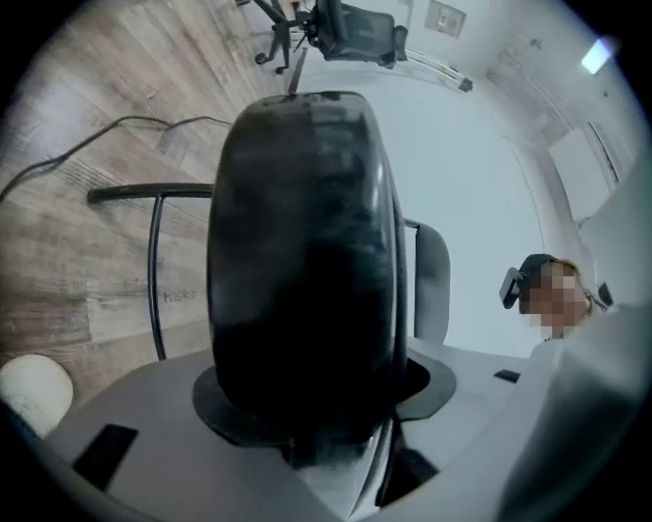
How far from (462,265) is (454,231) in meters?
0.195

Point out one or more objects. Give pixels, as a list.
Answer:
- thin black chair leg tube [153, 194]

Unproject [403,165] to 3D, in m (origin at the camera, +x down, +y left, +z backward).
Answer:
(-0.567, -0.469, -0.787)

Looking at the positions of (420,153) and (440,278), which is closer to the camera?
(440,278)

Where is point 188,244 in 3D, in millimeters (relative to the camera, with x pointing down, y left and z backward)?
(-48, 423, -382)

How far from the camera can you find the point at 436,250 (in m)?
0.426

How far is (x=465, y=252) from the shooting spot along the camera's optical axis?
2.313 feet

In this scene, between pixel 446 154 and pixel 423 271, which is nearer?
pixel 423 271

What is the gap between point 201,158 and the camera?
1.244ft

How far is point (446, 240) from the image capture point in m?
0.724

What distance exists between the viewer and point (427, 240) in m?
0.412

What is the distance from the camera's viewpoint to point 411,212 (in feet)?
2.480

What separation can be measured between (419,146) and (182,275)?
1.387 meters

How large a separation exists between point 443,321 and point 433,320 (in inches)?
2.31

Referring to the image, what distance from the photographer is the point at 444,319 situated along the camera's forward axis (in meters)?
0.447

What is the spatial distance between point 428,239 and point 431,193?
22.24 inches

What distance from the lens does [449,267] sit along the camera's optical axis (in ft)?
1.477
